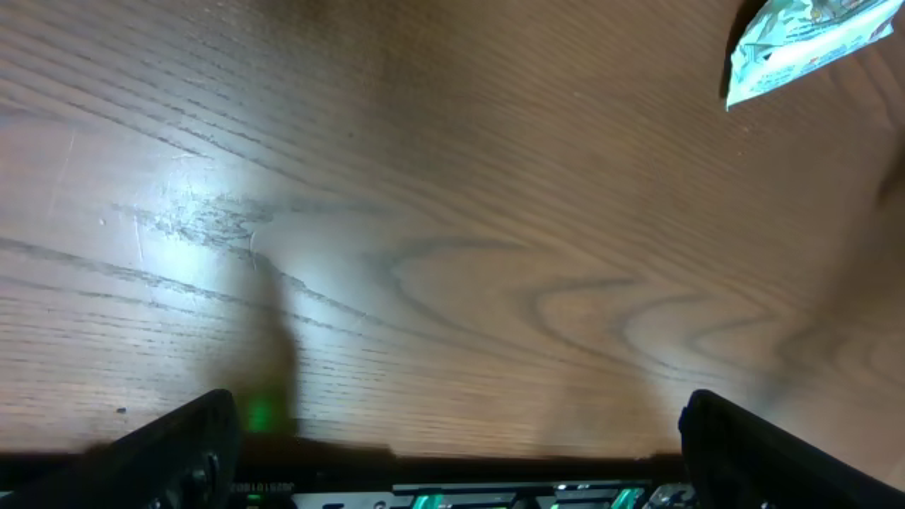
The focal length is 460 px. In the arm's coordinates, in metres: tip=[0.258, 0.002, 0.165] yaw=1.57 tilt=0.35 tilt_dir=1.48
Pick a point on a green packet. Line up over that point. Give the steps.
Green packet: at (802, 33)
Going straight down, the gripper lands at: (338, 170)
Error right in the image ≈ 0.283 m
Error up in the image ≈ 0.066 m
Image right, in the arm's axes = (cos(yaw), sin(yaw)) = (cos(1.57), sin(1.57)) = (0.001, 1.000)
Image up, in the arm's axes = (-sin(yaw), cos(yaw)) = (-1.000, 0.001)
Move = error right × image right + error up × image up = 0.283 × (0.001, 1.000) + 0.066 × (-1.000, 0.001) = (-0.066, 0.283) m
Goal = tip + move = (0.258, 0.002) + (-0.066, 0.283) = (0.192, 0.285) m
Distance to move = √((-0.066)² + 0.283²) = 0.291 m
Lined up before the move (within 0.02 m)? 0.291 ≥ 0.02, so no
